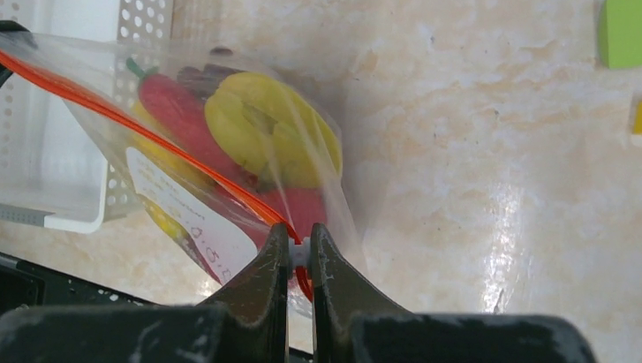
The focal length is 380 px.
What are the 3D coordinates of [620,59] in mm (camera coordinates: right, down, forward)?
(223, -91, 283)

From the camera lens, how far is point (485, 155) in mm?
322

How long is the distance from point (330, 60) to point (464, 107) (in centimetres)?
12.6

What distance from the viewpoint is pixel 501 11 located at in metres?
0.317

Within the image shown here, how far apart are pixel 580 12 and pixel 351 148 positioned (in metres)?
0.213

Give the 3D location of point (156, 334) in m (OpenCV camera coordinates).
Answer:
(-0.014, 0.013, 0.032)

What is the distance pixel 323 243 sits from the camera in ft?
0.385

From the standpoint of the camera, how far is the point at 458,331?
0.107 feet

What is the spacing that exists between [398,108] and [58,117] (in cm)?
38.3

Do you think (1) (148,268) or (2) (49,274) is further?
(2) (49,274)

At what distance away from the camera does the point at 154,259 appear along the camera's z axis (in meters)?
0.405

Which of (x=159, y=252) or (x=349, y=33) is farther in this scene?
(x=159, y=252)

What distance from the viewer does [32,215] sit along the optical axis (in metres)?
0.338

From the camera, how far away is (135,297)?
1.354 ft

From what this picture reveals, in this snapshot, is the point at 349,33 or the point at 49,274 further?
the point at 49,274

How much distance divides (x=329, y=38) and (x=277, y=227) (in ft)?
0.873

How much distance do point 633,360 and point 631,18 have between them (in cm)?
25.9

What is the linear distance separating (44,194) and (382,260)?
38.0 cm

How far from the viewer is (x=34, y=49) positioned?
0.195 metres

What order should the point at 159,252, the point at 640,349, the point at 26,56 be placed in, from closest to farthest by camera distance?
the point at 26,56 < the point at 640,349 < the point at 159,252

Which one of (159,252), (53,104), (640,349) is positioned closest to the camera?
(640,349)

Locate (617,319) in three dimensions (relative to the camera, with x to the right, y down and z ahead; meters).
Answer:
(0.232, 0.108, 0.301)

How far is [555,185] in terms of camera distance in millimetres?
309
